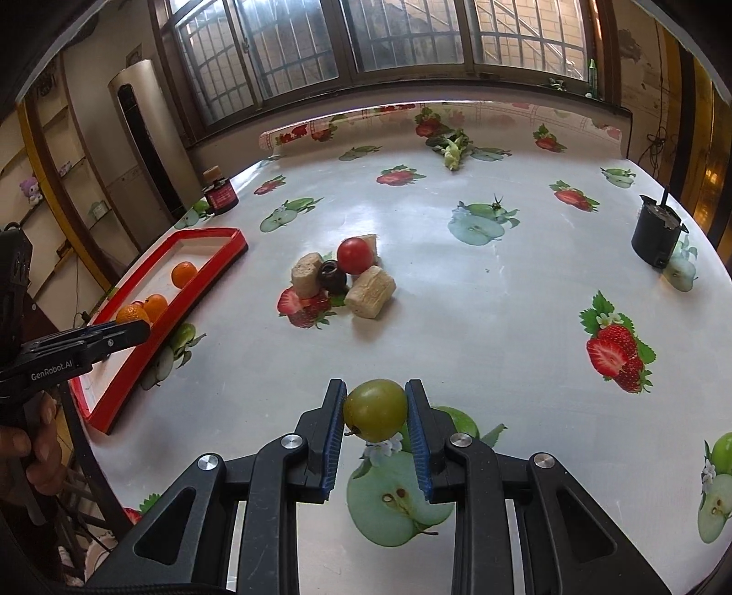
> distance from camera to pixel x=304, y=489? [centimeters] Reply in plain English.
Close to 6.2 centimeters.
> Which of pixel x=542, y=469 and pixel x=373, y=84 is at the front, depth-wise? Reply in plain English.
Pixel x=542, y=469 is closest.
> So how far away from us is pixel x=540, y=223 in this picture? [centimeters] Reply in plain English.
26.6 centimeters from the camera.
